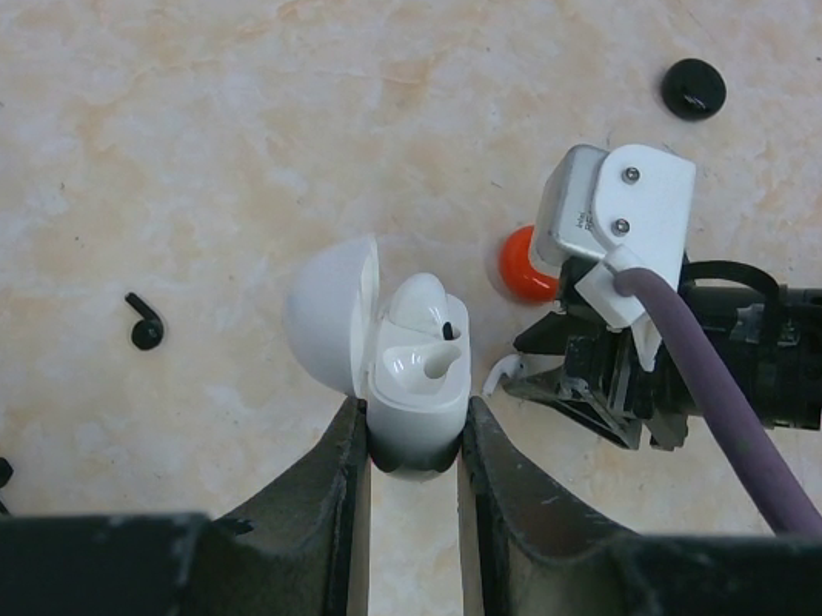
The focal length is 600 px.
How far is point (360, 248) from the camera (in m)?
0.129
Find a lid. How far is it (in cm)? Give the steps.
Pixel: (331, 304)
Edge pixels: (287, 303), (373, 317)
Size in the image = √((373 − 287)² + (317 − 303)²) = 87 px
Real size ≈ 1.7 cm
Depth = focal length × real size / size in the image = 600 × 1.7 / 87 = 11.7 cm
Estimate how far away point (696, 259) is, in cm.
42.0
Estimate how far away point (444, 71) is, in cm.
41.4
